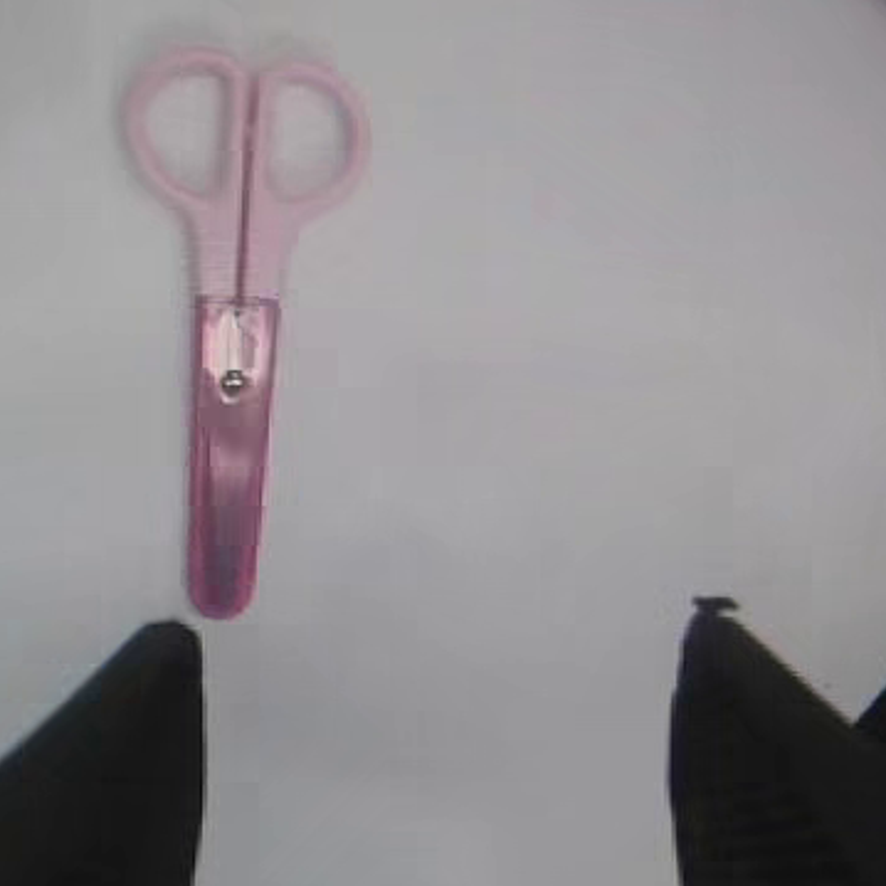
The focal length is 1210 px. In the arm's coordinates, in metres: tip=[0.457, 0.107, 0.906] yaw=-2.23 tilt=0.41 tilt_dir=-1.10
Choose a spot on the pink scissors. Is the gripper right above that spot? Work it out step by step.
Pink scissors: pixel (238, 307)
Going straight down, the gripper lands at: (307, 532)
Error right in the image ≈ -0.015 m
Error up in the image ≈ 0.049 m
Image right, in the arm's axes = (cos(yaw), sin(yaw)) = (cos(-2.23), sin(-2.23)) = (-0.612, -0.790)
Image up, in the arm's axes = (-sin(yaw), cos(yaw)) = (0.790, -0.612)
Move = error right × image right + error up × image up = -0.015 × (-0.612, -0.790) + 0.049 × (0.790, -0.612) = (0.048, -0.018) m
Goal = tip + move = (0.457, 0.107) + (0.048, -0.018) = (0.505, 0.089) m
Length of the move = √(0.048² + (-0.018)²) = 0.051 m
Lined up (within 0.02 m)? 0.051 ≥ 0.02, so no
